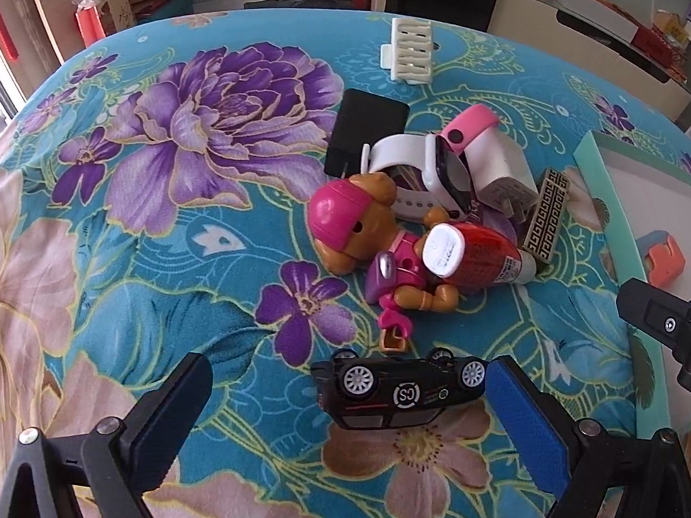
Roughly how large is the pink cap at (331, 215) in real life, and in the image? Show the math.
True size ≈ 2.9 cm
Endpoints: (318, 239), (351, 182)
Size in the image = sqrt((351 - 318)^2 + (239 - 182)^2) = 66 px
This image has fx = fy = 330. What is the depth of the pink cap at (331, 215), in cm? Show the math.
Depth = focal length * true size / size in the image = 330 * 2.9 / 66 = 14.5 cm
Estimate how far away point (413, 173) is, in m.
0.145
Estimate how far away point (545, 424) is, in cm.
6.6
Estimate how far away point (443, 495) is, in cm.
11.2
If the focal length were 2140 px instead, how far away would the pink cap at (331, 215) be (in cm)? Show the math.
Depth = focal length * true size / size in the image = 2140 * 2.9 / 66 = 94.0 cm
